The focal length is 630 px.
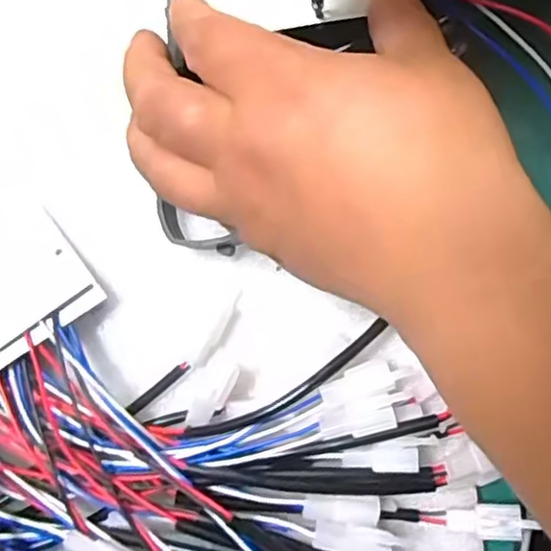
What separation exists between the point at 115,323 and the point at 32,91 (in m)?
0.118

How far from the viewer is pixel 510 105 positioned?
275 millimetres

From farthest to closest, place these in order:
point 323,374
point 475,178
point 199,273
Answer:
point 199,273 → point 323,374 → point 475,178

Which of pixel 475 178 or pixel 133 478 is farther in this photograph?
pixel 133 478

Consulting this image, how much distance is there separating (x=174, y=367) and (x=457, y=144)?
160 mm

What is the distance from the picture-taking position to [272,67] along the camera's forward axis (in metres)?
0.184

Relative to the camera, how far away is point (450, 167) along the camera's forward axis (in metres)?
0.167

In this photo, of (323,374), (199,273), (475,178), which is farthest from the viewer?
(199,273)

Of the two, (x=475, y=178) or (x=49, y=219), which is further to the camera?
(x=49, y=219)

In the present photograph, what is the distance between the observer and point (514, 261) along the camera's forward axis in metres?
0.166

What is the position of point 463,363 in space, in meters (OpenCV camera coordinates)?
(0.054, 0.025, 0.177)

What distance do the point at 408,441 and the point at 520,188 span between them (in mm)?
117

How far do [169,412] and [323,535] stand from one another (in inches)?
3.21

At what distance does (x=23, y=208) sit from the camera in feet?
0.964

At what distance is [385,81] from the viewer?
17.5 cm

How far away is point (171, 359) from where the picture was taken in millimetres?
276

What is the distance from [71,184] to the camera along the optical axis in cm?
29.2

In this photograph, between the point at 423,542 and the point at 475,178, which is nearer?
the point at 475,178

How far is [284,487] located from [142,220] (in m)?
0.128

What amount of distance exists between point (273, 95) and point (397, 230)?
54 millimetres

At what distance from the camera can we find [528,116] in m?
0.273

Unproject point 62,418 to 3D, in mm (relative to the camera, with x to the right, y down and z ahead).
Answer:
(-86, 57, 270)

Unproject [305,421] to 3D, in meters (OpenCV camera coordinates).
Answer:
(0.013, 0.058, 0.254)
